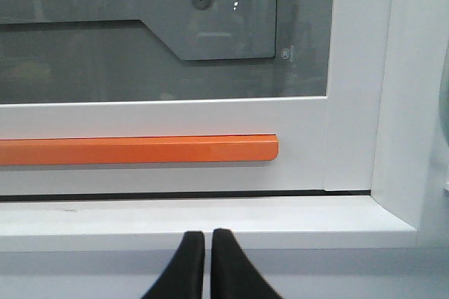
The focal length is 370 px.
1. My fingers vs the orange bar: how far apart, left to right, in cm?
Looks like 1.3 cm right.
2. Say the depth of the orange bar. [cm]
That's 38.9 cm.
